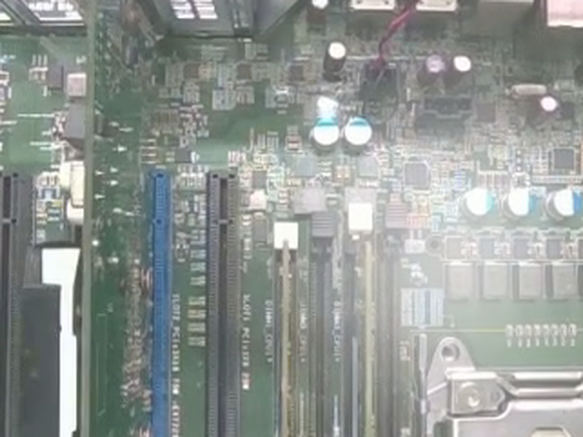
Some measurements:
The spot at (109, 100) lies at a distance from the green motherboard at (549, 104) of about 125 millimetres.
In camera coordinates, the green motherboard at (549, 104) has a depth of 208 millimetres.
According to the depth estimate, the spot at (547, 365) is 212 millimetres from the camera.
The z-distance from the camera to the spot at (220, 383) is 210 millimetres.
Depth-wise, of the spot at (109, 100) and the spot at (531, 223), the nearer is the spot at (109, 100).
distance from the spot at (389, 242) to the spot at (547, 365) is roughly 63 millimetres
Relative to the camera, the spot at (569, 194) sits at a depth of 209 millimetres.
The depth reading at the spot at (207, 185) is 211 millimetres.
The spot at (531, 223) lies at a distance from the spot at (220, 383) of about 105 millimetres.
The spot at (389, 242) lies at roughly 202 millimetres from the camera.
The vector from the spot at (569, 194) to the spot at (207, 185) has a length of 106 millimetres.
